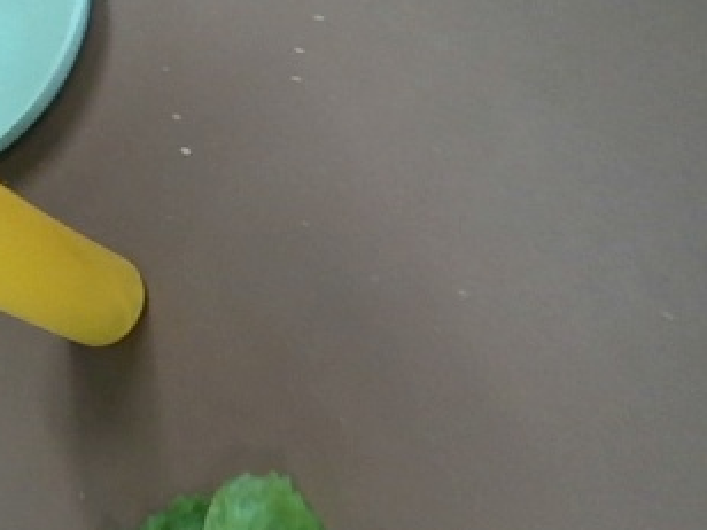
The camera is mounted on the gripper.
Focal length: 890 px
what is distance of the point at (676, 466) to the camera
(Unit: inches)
I'd estimate 13.2 in.

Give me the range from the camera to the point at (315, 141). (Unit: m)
Depth: 0.427 m.

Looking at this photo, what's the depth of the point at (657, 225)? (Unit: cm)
The point at (657, 225) sits about 36.4 cm away.

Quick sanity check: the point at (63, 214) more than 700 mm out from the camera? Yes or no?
No.

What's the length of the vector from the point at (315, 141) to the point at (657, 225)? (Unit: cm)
~15.6 cm

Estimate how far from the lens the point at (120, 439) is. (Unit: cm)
The camera is 41.0 cm from the point at (120, 439).

